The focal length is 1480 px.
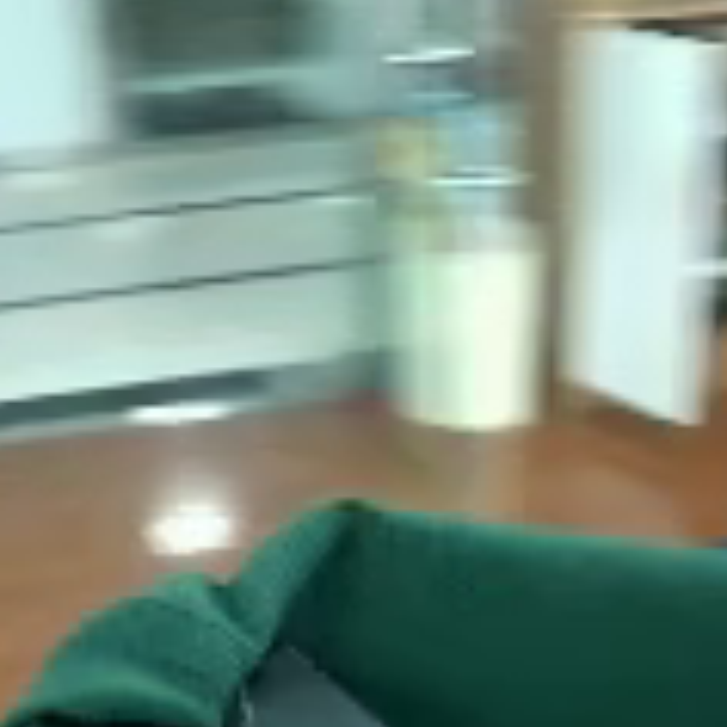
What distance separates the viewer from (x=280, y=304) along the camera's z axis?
2.460m

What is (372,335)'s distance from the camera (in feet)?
8.311

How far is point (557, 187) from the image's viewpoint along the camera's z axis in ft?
8.771

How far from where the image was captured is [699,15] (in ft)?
8.451

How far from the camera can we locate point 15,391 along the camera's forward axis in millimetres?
2371

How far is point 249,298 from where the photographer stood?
244.6 cm
